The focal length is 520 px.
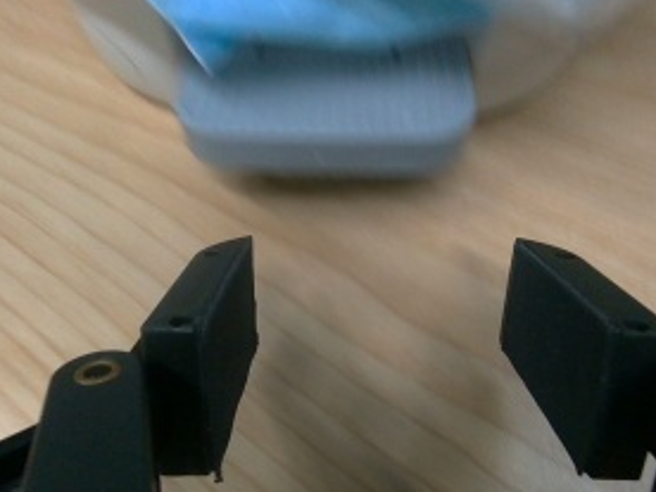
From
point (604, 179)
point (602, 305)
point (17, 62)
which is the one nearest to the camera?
point (602, 305)

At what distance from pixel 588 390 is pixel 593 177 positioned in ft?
0.30

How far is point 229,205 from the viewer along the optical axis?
0.14 m

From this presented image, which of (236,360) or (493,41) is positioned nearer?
(236,360)

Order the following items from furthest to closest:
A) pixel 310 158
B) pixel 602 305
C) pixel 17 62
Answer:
pixel 17 62 → pixel 310 158 → pixel 602 305

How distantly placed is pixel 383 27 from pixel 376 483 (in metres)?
0.09

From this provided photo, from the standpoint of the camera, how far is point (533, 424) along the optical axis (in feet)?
0.35

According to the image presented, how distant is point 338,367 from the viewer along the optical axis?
114 millimetres

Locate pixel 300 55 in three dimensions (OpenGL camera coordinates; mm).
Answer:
(-7, 46, -126)

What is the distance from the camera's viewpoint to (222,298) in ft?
0.25

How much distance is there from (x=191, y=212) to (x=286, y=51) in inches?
1.89

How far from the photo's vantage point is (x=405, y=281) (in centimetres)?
12.6

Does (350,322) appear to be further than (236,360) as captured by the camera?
Yes

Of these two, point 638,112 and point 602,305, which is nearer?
point 602,305

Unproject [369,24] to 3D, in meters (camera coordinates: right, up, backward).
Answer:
(0.008, 0.044, -0.104)

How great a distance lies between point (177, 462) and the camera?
70 mm

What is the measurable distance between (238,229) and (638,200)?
0.354 feet

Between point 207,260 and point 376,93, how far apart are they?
0.06 m

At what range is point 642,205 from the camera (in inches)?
5.48

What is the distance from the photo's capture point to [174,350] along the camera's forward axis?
0.217ft

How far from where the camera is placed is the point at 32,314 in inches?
4.78

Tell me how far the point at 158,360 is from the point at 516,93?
0.13 meters

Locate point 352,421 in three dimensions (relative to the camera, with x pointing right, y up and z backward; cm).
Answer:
(0.5, -3.7, -10.8)
